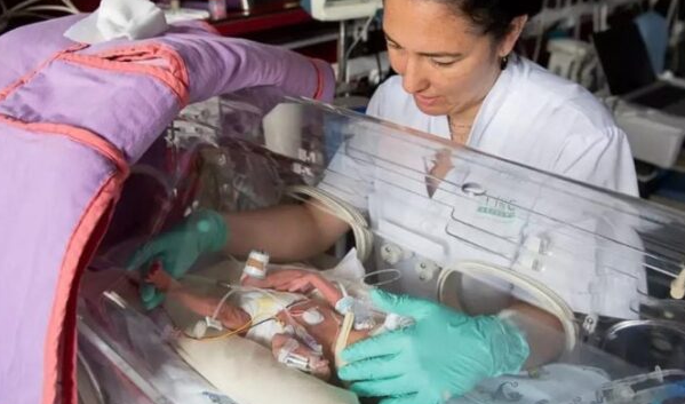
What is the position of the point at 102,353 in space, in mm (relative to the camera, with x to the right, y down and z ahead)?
(-369, 232, 966)

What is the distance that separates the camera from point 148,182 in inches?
43.9

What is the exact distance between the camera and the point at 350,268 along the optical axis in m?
1.23

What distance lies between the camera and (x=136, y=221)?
44.7 inches

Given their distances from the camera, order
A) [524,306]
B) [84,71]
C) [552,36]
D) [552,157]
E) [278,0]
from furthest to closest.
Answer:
[552,36] > [278,0] > [552,157] > [524,306] > [84,71]

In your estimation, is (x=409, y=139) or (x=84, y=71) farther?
(x=409, y=139)

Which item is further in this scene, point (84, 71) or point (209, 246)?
point (209, 246)

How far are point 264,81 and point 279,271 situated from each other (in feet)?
1.24

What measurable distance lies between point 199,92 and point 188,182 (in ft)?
1.29

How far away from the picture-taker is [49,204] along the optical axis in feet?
2.42

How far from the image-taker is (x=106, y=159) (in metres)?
0.74

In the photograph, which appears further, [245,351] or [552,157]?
[552,157]

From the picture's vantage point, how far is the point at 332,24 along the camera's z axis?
2.08 metres

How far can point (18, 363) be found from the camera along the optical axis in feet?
2.58

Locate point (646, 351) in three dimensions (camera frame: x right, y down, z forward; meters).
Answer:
(0.45, 0.22, 0.95)

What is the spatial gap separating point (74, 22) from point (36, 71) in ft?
0.57

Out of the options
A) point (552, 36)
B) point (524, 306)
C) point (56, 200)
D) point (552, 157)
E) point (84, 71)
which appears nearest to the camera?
point (56, 200)

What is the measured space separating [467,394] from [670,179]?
2.28m

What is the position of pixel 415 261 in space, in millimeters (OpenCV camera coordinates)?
(139, 113, 1197)

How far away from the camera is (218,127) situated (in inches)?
50.0

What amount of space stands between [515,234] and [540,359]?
204mm

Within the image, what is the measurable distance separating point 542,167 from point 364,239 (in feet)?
1.28

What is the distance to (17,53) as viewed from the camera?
3.18 ft
